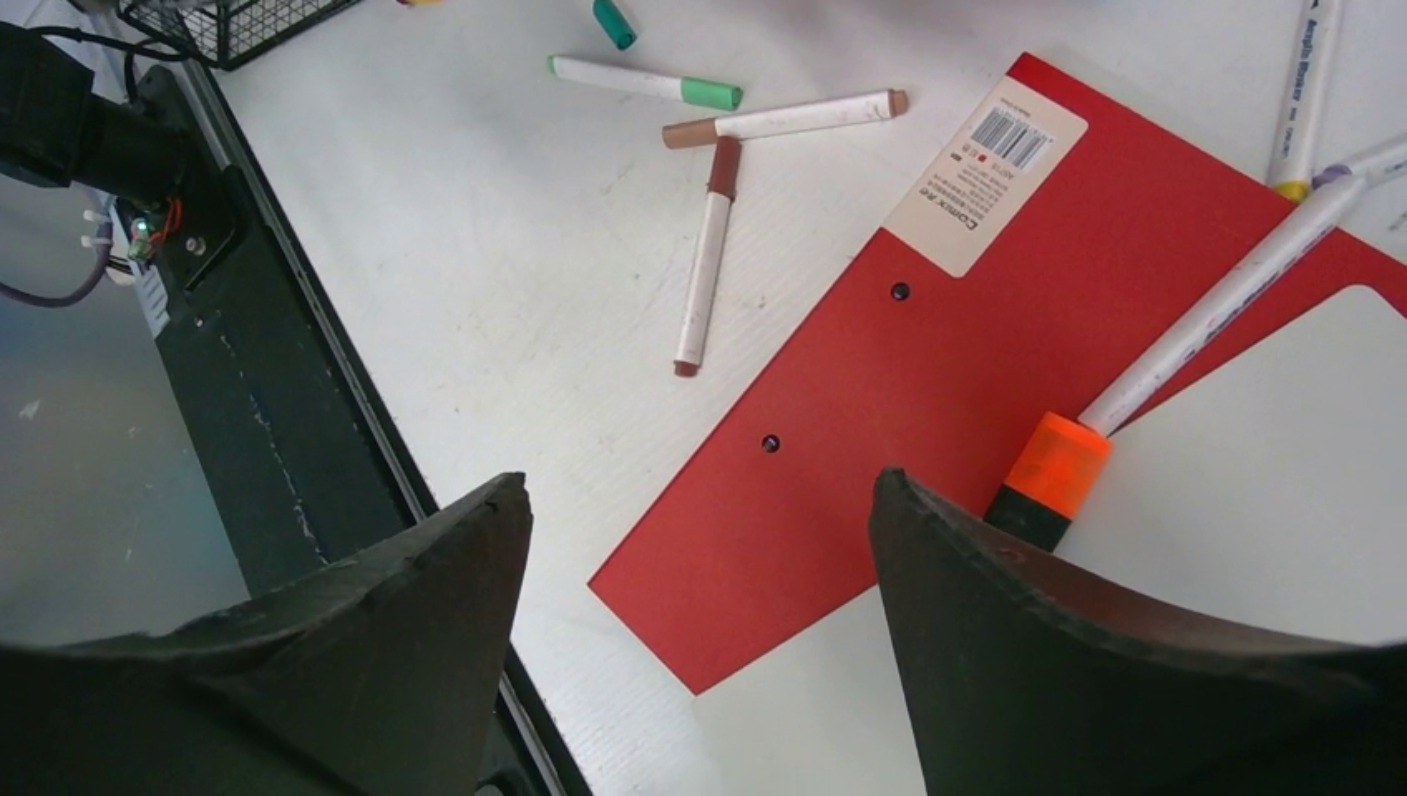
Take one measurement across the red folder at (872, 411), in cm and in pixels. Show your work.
Actual size ≈ 30.4 cm
Edges: (642, 638), (1160, 129)
Size in pixels = √((1160 − 642)² + (638 − 129)²) = 726 px
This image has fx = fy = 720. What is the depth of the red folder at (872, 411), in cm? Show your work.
Distance = focal length × actual size ÷ size in pixels = 720 × 30.4 ÷ 726 = 30.1 cm
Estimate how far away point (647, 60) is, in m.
0.39
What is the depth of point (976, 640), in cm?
9.2
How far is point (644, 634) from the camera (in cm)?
33.2
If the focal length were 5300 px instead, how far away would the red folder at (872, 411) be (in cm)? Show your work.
Distance = focal length × actual size ÷ size in pixels = 5300 × 30.4 ÷ 726 = 221.9 cm
